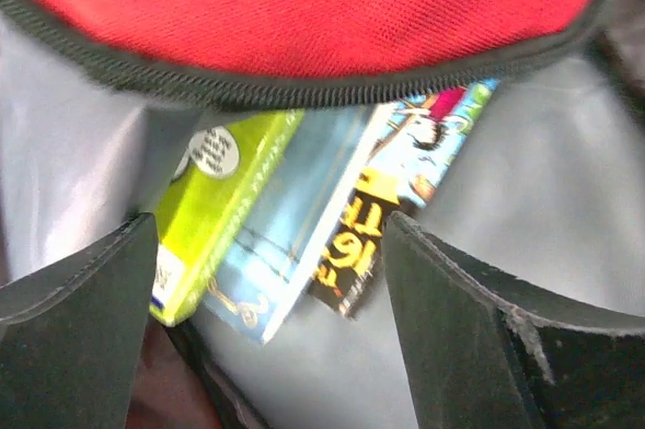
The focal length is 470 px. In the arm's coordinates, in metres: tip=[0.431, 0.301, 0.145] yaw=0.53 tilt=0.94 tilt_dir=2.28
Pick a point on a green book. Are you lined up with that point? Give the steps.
Green book: at (223, 194)
Spot straight below the gripper: (306, 209)
Error right in the picture ≈ -0.035 m
Error up in the picture ≈ 0.007 m
Picture right, in the arm's axes = (cos(yaw), sin(yaw)) = (cos(0.53), sin(0.53)) = (0.863, 0.506)
Picture up, in the arm's axes = (-sin(yaw), cos(yaw)) = (-0.506, 0.863)
Move = error right × picture right + error up × picture up = -0.035 × (0.863, 0.506) + 0.007 × (-0.506, 0.863) = (-0.034, -0.012) m
New position = tip + move = (0.431, 0.301) + (-0.034, -0.012) = (0.397, 0.289) m
Distance to move = √((-0.034)² + (-0.012)²) = 0.036 m
Lined up (within 0.02 m)? 0.036 ≥ 0.02, so no
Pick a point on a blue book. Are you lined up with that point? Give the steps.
Blue book: at (300, 221)
Spot straight below the gripper: (306, 209)
Error right in the picture ≈ -0.003 m
Error up in the picture ≈ -0.005 m
Picture right, in the arm's axes = (cos(yaw), sin(yaw)) = (cos(0.53), sin(0.53)) = (0.863, 0.506)
Picture up, in the arm's axes = (-sin(yaw), cos(yaw)) = (-0.506, 0.863)
Move = error right × picture right + error up × picture up = -0.003 × (0.863, 0.506) + (-0.005) × (-0.506, 0.863) = (0.000, -0.006) m
New position = tip + move = (0.431, 0.301) + (0.000, -0.006) = (0.431, 0.295) m
Distance to move = √(0.000² + (-0.006)²) = 0.006 m
Lined up (within 0.02 m)? 0.006 < 0.02, so yes
